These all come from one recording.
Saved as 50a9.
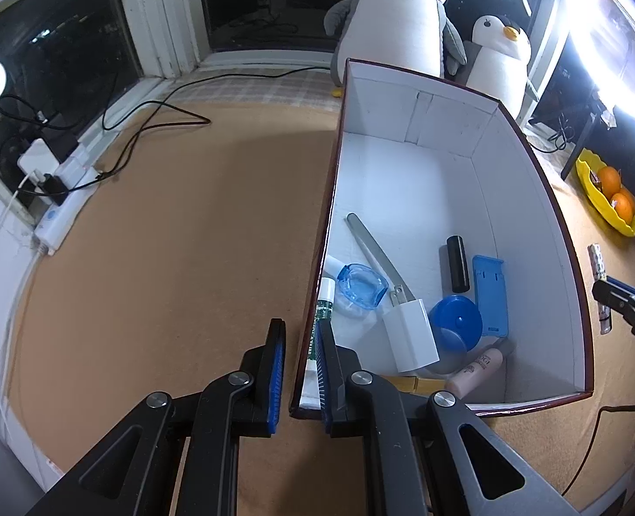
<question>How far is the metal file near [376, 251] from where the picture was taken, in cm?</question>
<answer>23.0 centimeters</answer>
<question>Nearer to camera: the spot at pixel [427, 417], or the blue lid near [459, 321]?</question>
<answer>the spot at pixel [427, 417]</answer>
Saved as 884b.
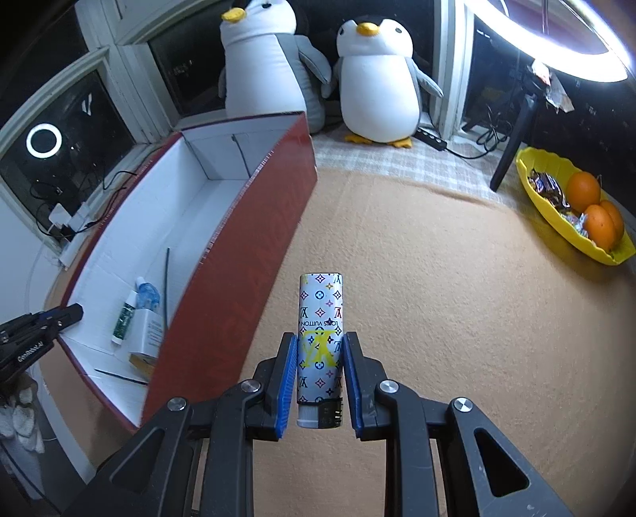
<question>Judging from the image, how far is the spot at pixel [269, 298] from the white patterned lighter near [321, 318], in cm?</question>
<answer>12.4 centimeters</answer>
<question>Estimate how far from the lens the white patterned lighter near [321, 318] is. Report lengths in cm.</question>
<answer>11.8 centimeters</answer>
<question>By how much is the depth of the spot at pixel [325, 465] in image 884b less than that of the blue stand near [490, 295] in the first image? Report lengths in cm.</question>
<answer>6.0 centimeters</answer>
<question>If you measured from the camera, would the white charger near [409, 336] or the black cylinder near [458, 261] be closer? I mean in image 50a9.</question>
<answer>the white charger</answer>
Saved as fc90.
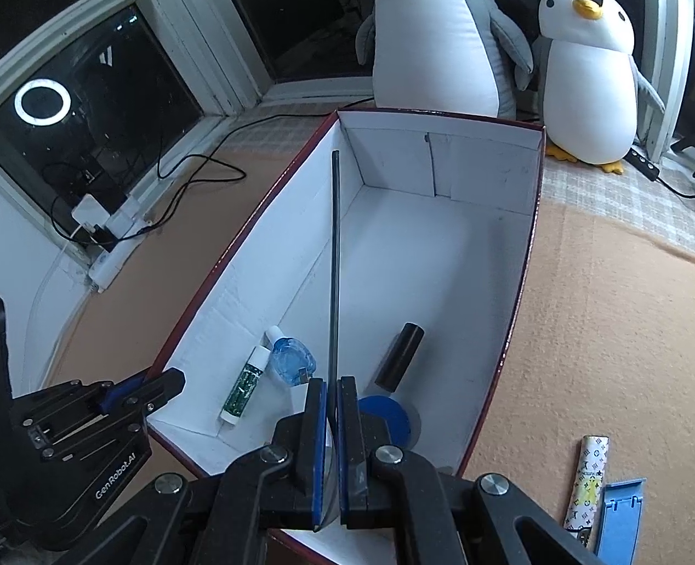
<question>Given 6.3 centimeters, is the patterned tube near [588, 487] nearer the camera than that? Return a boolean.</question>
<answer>false</answer>
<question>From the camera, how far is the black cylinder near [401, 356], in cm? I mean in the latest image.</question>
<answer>24.2 centimeters</answer>
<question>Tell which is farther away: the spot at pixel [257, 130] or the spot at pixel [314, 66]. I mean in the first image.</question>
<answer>the spot at pixel [314, 66]</answer>
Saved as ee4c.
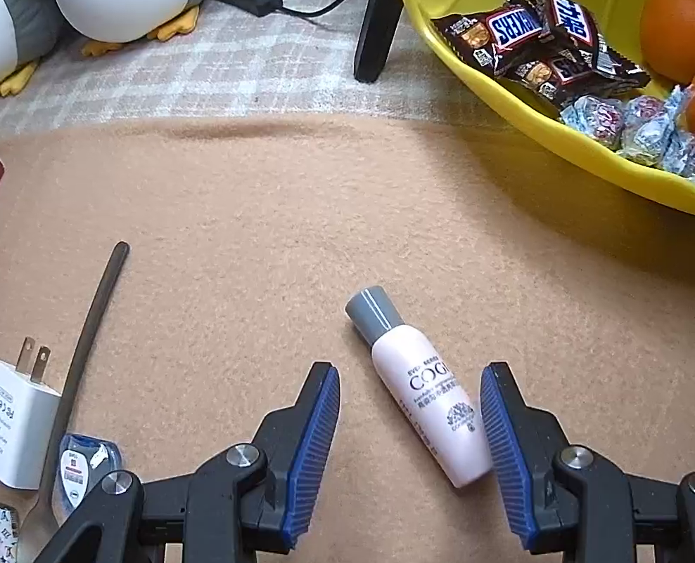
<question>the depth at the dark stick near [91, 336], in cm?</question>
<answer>16.6 centimeters</answer>
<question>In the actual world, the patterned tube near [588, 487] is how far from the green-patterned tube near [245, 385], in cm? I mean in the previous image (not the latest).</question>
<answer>27.5 centimeters</answer>
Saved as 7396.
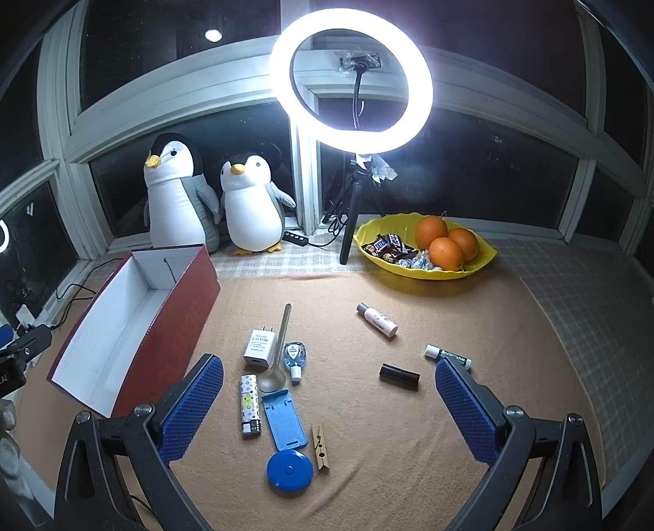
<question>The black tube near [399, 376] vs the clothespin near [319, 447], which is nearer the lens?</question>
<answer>the clothespin</answer>
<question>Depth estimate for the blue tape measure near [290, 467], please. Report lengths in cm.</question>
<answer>21.4 centimeters</answer>
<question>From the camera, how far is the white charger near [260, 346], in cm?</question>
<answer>32.7 centimeters</answer>
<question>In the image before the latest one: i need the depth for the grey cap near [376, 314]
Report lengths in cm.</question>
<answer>14.3 centimeters</answer>
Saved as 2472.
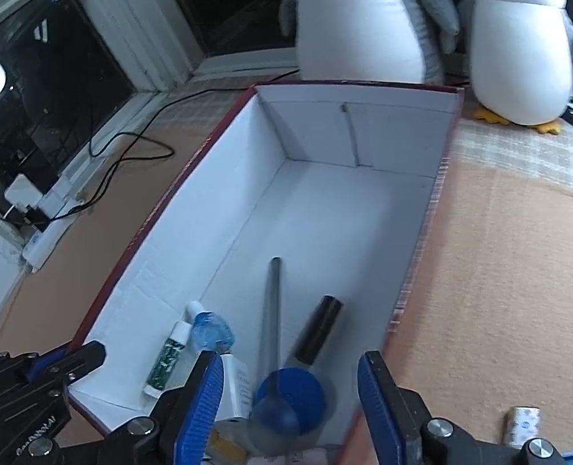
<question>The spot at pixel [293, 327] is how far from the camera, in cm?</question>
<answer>26.7 centimeters</answer>
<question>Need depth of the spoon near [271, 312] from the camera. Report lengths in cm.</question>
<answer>28.1 centimeters</answer>
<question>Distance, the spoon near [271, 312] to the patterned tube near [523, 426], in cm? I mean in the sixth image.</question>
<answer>21.1 centimeters</answer>
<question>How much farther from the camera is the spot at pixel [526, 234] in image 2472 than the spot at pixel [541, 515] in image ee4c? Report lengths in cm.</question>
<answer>18.6 centimeters</answer>
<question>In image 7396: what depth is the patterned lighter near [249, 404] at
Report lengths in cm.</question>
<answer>27.4 centimeters</answer>
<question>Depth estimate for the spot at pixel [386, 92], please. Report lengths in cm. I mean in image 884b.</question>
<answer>25.1 centimeters</answer>
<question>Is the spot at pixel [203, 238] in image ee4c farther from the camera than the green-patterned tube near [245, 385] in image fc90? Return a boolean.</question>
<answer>false</answer>
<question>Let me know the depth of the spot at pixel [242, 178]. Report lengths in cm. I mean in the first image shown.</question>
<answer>27.1 centimeters</answer>
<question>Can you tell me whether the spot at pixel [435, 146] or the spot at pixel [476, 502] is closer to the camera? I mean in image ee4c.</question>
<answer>the spot at pixel [476, 502]</answer>
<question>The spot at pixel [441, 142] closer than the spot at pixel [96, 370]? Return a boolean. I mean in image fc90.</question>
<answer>true</answer>
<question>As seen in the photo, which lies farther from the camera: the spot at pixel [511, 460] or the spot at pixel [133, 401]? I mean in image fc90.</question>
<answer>the spot at pixel [511, 460]</answer>
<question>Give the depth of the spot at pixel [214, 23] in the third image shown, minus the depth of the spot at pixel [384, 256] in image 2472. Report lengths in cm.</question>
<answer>16.4 centimeters</answer>
